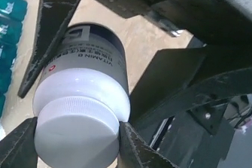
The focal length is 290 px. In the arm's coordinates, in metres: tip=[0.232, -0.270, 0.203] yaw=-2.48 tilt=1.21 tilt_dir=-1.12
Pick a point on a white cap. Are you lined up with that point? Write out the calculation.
White cap: pixel (76, 136)
Where the gripper would land if lowered straight down: (77, 124)
Gap right in the image ~ -0.008 m
Gap up in the image ~ -0.007 m
Image right, in the arm's axes = (cos(yaw), sin(yaw)) = (cos(-2.48), sin(-2.48)) = (-0.789, -0.614)
Image up, in the arm's axes = (-sin(yaw), cos(yaw)) = (0.614, -0.789)
Move = gap right * image right + gap up * image up = -0.008 * (-0.789, -0.614) + (-0.007) * (0.614, -0.789) = (0.002, 0.010) m
Target = tip + move = (0.232, -0.270) + (0.002, 0.010) = (0.234, -0.260) m
Distance to move = sqrt(0.002**2 + 0.010**2) = 0.010 m
Lined up (within 0.02 m)? 0.010 < 0.02, so yes
